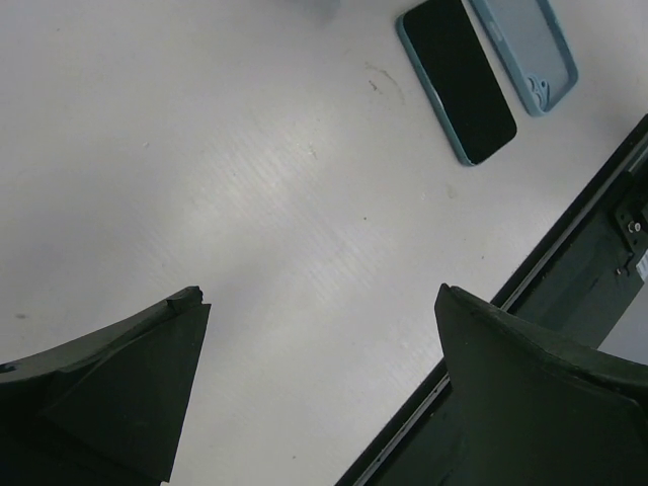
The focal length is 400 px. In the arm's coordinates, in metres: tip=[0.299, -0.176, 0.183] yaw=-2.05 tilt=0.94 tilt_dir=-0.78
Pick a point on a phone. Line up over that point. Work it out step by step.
Phone: pixel (439, 39)
Where the gripper would land: (245, 270)
Error right in the image ~ 0.168 m
Error up in the image ~ 0.204 m
Image right, in the arm's axes = (cos(yaw), sin(yaw)) = (cos(-2.05), sin(-2.05)) = (-0.461, -0.887)
Image up, in the arm's axes = (-sin(yaw), cos(yaw)) = (0.887, -0.461)
Move = error right * image right + error up * image up = 0.168 * (-0.461, -0.887) + 0.204 * (0.887, -0.461) = (0.103, -0.243) m
New position = tip + move = (0.299, -0.176) + (0.103, -0.243) = (0.402, -0.419) m
Distance to move = sqrt(0.103**2 + (-0.243)**2) = 0.264 m
Lined up before the move (within 0.02 m)? 0.264 >= 0.02, so no
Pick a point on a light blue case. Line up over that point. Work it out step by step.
Light blue case: pixel (524, 32)
Where the gripper would land: (245, 270)
Error right in the image ~ 0.270 m
Error up in the image ~ 0.233 m
Image right, in the arm's axes = (cos(yaw), sin(yaw)) = (cos(-2.05), sin(-2.05)) = (-0.461, -0.887)
Image up, in the arm's axes = (-sin(yaw), cos(yaw)) = (0.887, -0.461)
Move = error right * image right + error up * image up = 0.270 * (-0.461, -0.887) + 0.233 * (0.887, -0.461) = (0.082, -0.347) m
New position = tip + move = (0.299, -0.176) + (0.082, -0.347) = (0.381, -0.523) m
Distance to move = sqrt(0.082**2 + (-0.347)**2) = 0.357 m
Lined up before the move (within 0.02 m)? 0.357 >= 0.02, so no
